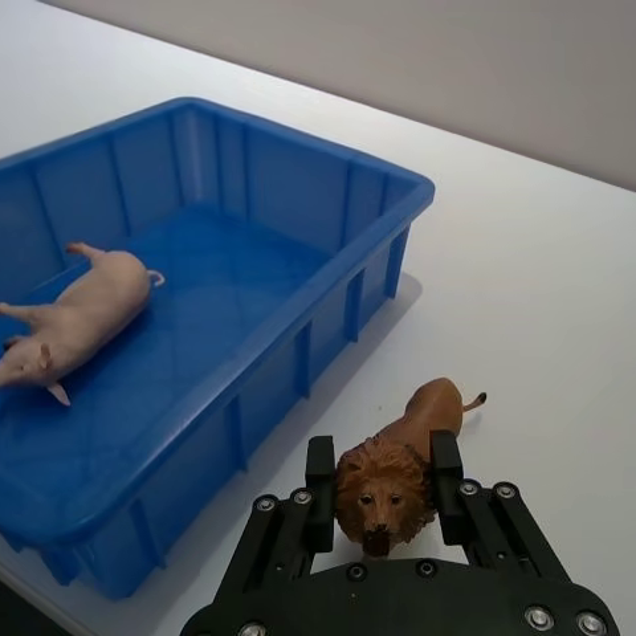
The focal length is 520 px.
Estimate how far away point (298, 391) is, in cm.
24.8
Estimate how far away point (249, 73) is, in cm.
57.1
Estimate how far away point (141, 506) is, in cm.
15.7
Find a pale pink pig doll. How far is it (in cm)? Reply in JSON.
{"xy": [70, 327], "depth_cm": 22.5}
